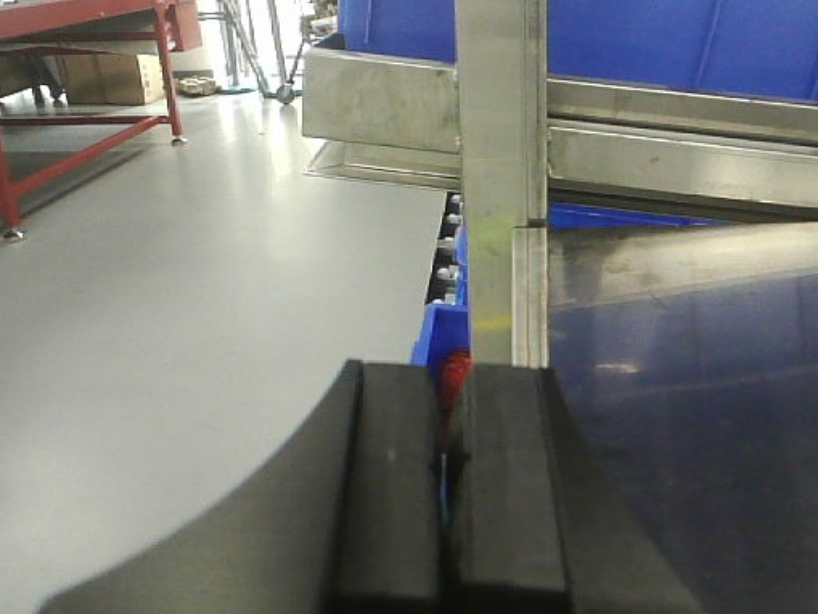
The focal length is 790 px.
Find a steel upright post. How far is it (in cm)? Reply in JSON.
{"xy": [500, 121], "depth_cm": 56.7}
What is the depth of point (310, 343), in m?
2.12
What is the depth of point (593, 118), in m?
0.62
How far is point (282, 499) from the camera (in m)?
0.08
